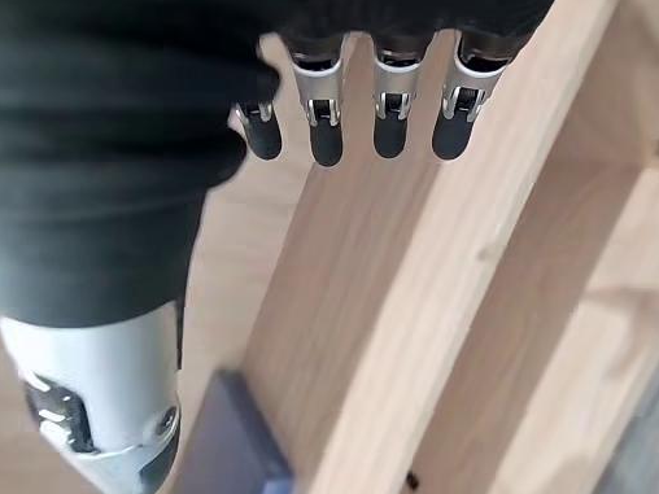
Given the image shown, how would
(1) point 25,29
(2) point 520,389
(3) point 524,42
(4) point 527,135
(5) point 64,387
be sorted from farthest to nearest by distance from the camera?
1. (2) point 520,389
2. (4) point 527,135
3. (3) point 524,42
4. (5) point 64,387
5. (1) point 25,29

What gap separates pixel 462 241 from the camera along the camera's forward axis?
35.8 centimetres

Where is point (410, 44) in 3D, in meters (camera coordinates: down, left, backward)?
(-0.054, -0.022, -0.111)

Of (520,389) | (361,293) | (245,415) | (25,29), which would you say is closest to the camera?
(25,29)

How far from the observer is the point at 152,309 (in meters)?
0.071

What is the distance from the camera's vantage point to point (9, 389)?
18.72 inches

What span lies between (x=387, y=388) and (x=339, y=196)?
24.1 centimetres

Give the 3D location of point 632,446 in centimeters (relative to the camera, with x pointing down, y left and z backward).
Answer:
(28.6, -43.3, -60.9)

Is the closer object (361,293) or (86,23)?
(86,23)

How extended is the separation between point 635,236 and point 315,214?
455 mm

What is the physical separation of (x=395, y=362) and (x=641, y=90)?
36.0cm

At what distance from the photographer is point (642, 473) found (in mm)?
594

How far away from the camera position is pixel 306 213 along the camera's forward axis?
57.0 cm

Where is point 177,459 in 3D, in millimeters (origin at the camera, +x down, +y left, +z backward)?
(331, 238, -631)

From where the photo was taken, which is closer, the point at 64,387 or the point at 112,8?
the point at 112,8

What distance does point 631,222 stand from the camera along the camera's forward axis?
0.609 meters

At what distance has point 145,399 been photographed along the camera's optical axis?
3.18 inches

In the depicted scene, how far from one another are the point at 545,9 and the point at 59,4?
8.5 centimetres

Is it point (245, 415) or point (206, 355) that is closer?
point (245, 415)

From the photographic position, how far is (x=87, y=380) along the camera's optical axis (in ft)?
0.237

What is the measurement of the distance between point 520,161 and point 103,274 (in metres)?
0.335

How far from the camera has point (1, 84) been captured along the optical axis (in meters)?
0.043

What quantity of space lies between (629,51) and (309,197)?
1.208ft
